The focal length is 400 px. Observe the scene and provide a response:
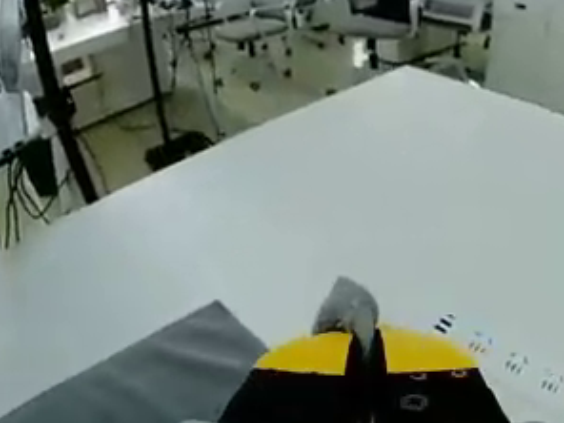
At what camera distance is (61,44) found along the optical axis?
1.665 meters

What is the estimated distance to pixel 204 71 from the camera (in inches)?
126.13

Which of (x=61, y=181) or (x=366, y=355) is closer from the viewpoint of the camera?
(x=366, y=355)

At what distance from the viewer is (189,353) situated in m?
0.385

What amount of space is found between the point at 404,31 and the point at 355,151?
1.853 m

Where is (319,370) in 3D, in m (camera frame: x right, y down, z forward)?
(0.008, 0.040, 0.095)

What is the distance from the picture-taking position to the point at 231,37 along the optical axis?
261.5cm

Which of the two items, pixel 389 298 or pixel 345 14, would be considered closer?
pixel 389 298

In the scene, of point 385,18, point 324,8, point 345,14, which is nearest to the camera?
point 385,18

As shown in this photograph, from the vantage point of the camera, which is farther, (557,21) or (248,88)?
(248,88)

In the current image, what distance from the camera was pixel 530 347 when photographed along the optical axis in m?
0.327

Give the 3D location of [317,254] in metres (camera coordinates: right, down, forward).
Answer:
(0.041, 0.051, 0.476)

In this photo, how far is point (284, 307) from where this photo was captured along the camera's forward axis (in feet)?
1.378

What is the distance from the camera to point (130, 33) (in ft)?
5.817

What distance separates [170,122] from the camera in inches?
97.67

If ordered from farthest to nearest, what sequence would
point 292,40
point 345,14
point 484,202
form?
point 292,40 → point 345,14 → point 484,202

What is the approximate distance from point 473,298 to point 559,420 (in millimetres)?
167

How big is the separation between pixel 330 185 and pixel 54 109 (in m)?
0.544

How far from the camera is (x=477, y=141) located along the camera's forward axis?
24.67 inches

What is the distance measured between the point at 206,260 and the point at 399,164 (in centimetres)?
32.4

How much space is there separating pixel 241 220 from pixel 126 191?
0.214 meters

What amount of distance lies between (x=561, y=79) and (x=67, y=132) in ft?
8.087

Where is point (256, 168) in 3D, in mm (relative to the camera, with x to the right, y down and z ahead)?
(-41, -66, 632)
